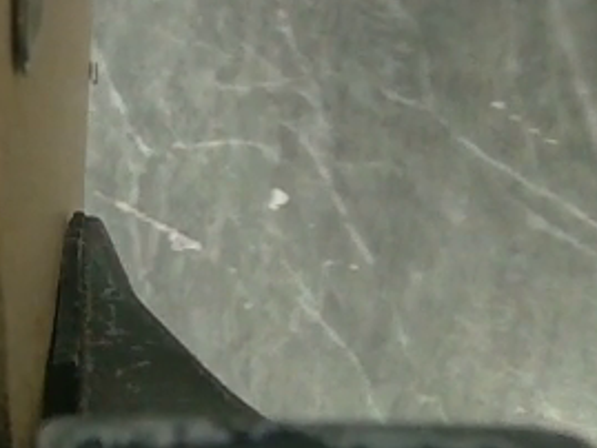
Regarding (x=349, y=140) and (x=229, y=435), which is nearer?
(x=229, y=435)

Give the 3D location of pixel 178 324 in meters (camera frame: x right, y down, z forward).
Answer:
(-0.074, 0.061, 0.592)

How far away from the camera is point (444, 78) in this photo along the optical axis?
0.489 meters

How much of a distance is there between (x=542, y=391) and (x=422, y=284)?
2.82 inches

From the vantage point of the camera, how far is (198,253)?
58.3 cm

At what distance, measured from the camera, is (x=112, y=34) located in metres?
0.641

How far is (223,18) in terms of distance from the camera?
0.578m

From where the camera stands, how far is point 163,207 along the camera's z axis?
604 millimetres

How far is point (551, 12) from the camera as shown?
1.498 ft

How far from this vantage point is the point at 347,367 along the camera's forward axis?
0.518m

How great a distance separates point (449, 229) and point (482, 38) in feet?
0.304

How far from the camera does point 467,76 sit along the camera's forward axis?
0.481 m

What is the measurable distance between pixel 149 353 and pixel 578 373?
1.255ft

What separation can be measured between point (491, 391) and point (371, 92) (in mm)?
157

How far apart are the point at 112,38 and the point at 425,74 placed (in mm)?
243

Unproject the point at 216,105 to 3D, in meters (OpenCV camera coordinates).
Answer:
(-0.050, -0.072, 0.579)

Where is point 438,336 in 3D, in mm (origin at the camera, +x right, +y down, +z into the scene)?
(63, 52, 487)

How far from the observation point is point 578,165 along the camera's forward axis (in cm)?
44.9

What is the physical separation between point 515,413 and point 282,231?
0.154m
